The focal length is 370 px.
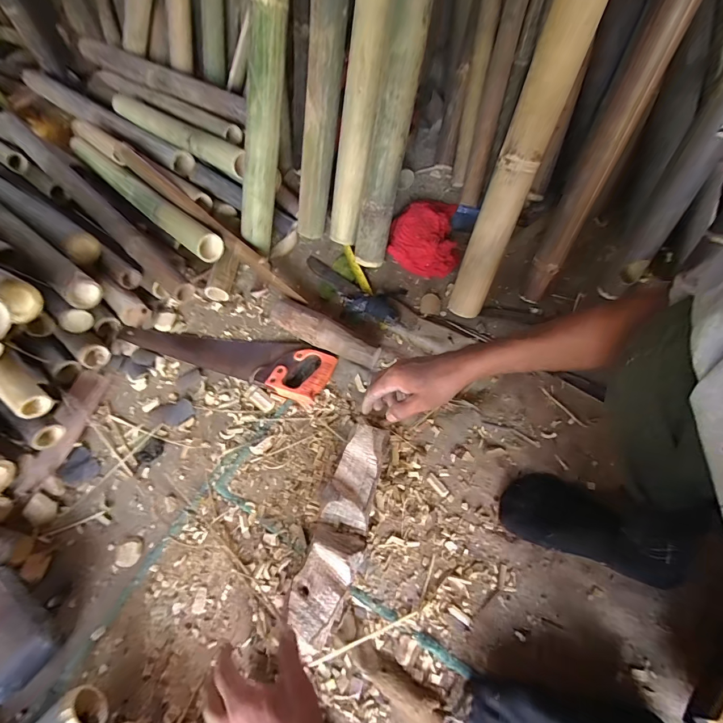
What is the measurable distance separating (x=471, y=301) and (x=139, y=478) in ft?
2.411

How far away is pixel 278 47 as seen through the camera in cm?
68.4

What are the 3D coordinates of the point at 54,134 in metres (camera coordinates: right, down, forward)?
(-1.126, -0.832, 1.345)

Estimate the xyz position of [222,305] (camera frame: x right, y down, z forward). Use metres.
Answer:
(-0.328, -0.134, 0.866)

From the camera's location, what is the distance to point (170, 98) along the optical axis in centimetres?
104.5

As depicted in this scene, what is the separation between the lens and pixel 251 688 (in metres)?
0.374

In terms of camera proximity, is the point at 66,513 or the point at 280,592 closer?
the point at 280,592

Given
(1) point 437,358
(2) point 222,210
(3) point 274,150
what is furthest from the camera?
(2) point 222,210

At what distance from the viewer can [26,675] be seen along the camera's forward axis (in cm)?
49.2

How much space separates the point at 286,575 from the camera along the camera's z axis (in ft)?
1.901

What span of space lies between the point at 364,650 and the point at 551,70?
895mm

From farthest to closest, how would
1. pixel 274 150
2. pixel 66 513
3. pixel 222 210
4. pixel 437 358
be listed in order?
1. pixel 222 210
2. pixel 274 150
3. pixel 66 513
4. pixel 437 358

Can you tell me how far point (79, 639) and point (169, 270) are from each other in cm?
67.0

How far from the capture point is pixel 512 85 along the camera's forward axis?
0.902 meters

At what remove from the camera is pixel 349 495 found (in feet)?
1.920

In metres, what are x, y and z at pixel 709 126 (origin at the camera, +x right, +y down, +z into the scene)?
(0.554, -0.374, 0.583)

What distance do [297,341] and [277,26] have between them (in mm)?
576

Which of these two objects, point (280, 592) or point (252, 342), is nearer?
point (280, 592)

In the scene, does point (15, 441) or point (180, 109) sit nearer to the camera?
point (15, 441)

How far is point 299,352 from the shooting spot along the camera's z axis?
76.4cm

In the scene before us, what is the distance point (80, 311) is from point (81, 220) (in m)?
0.380

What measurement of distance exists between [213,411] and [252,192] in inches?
18.94

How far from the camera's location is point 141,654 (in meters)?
0.539
